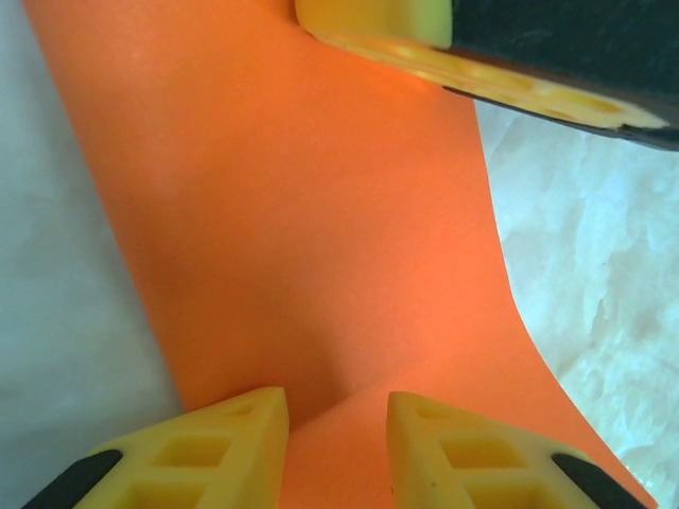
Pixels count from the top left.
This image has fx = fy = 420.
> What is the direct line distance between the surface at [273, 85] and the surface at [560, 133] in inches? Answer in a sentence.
The distance is about 3.8 inches.
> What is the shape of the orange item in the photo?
It is a broad, flat strip that bends and flares outward towards the lower right.
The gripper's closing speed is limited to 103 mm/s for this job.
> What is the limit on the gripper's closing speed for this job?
103 mm/s
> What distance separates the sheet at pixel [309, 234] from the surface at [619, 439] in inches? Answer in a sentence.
I get 7.6 inches.
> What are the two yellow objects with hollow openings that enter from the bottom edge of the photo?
They appear to be the fingers of the gripper.
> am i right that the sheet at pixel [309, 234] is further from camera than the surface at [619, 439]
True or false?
False.
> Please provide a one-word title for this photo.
Gripper
